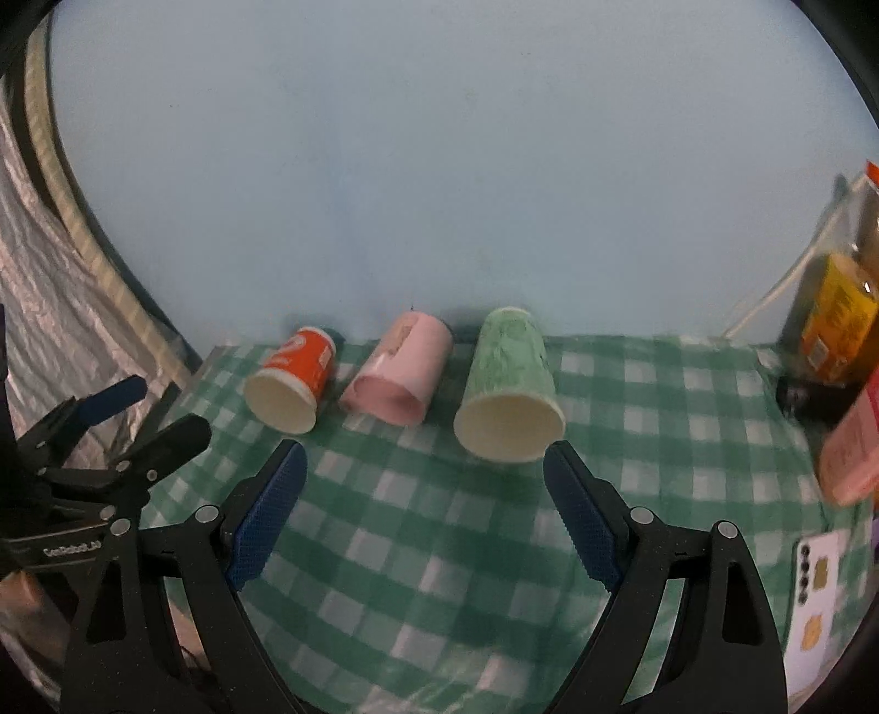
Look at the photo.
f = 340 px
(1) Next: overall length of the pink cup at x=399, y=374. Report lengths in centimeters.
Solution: about 11.5 cm
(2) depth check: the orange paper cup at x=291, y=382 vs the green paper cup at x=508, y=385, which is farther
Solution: the orange paper cup
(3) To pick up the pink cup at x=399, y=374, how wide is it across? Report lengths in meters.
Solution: about 0.067 m
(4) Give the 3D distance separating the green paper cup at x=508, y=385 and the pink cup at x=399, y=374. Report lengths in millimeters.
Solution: about 98 mm
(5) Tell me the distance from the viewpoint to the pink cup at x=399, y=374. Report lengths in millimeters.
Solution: about 285 mm
